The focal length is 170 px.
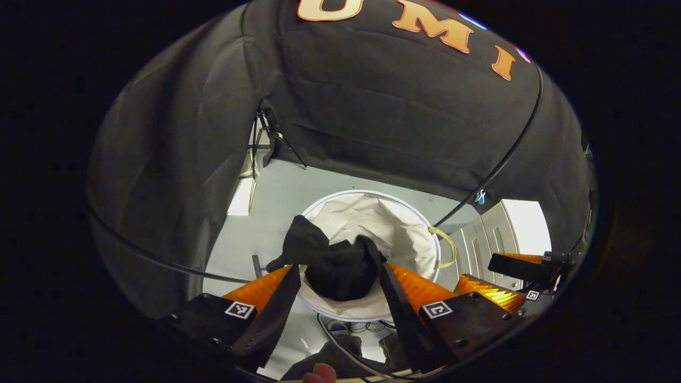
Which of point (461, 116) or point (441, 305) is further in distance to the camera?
point (461, 116)

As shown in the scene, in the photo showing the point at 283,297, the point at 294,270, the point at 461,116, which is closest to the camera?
the point at 283,297

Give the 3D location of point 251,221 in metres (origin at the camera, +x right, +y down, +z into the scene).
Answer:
(-0.457, 0.162, 0.791)

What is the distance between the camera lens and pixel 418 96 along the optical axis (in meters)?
0.59

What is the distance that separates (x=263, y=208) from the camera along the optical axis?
2.740ft

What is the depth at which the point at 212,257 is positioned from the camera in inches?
25.82

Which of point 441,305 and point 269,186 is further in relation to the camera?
point 269,186

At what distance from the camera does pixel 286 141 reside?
2.880ft

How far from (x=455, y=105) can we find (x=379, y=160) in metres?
0.55

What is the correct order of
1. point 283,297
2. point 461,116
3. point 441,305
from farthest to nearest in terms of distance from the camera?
1. point 461,116
2. point 283,297
3. point 441,305

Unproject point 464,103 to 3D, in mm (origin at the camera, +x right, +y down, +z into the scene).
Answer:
(595, -485, 528)

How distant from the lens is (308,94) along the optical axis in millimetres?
669

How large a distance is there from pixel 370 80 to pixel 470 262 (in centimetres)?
93.4

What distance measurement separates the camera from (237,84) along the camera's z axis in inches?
20.61

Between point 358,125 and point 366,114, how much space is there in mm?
80

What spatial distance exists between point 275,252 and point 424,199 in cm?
87.0

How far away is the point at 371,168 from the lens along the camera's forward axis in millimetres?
960

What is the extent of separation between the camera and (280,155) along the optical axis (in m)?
0.98

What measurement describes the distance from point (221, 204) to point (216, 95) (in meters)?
0.63

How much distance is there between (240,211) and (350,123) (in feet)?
2.52

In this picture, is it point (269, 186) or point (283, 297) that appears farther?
point (269, 186)

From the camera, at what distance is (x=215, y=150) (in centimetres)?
62.0

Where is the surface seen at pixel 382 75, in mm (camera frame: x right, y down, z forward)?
(184, -577, 542)
